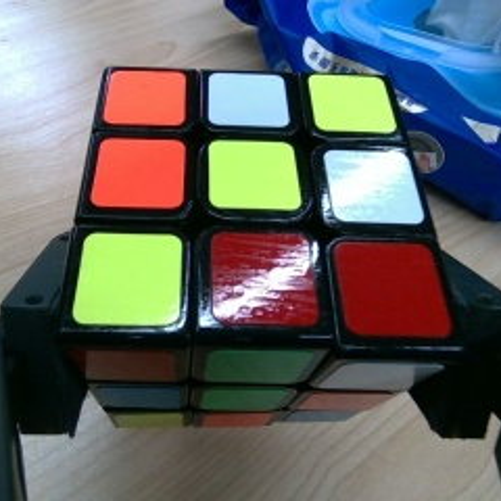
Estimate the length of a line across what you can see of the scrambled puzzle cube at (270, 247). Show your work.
True size ~ 5.9 cm
Edges: (72, 247), (437, 247)
Apparent size = 437 - 72 = 365 px
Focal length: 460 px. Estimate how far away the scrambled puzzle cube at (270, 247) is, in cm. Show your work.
Distance = focal length * true size / apparent size = 460 * 5.9 / 365 = 7.4 cm
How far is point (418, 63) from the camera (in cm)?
18.6
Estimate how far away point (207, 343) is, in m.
0.066
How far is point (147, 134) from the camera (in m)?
0.083
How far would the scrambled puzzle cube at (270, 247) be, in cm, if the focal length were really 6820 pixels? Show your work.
Distance = focal length * true size / apparent size = 6820 * 5.9 / 365 = 110.2 cm
